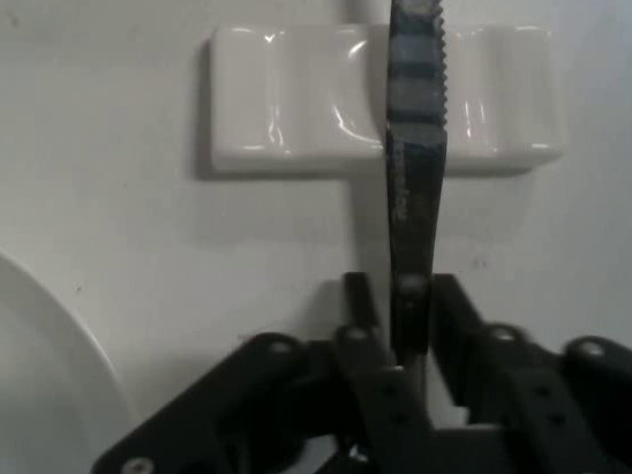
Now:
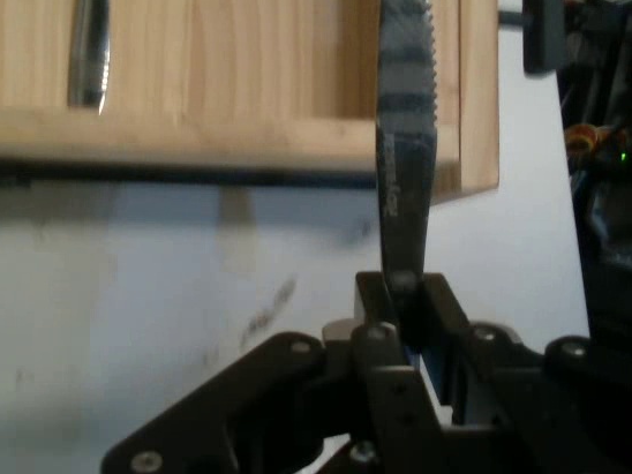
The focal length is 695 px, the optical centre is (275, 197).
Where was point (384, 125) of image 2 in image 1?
moved
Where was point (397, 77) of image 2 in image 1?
moved
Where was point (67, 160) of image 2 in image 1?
out of view
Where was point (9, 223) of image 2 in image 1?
out of view
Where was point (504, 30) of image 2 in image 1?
out of view
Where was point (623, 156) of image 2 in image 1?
out of view
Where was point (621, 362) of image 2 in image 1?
on the gripper
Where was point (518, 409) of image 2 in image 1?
on the gripper
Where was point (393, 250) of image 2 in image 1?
moved
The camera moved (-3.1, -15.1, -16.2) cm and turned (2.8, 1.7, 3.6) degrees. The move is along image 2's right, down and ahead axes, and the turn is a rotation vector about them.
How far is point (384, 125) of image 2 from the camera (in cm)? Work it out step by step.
Same point in image 1: it moved, so can't triangulate
Estimated depth ≈ 17.4 cm
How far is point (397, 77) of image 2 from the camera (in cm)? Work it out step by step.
Same point in image 1: it moved, so can't triangulate
Estimated depth ≈ 17.2 cm
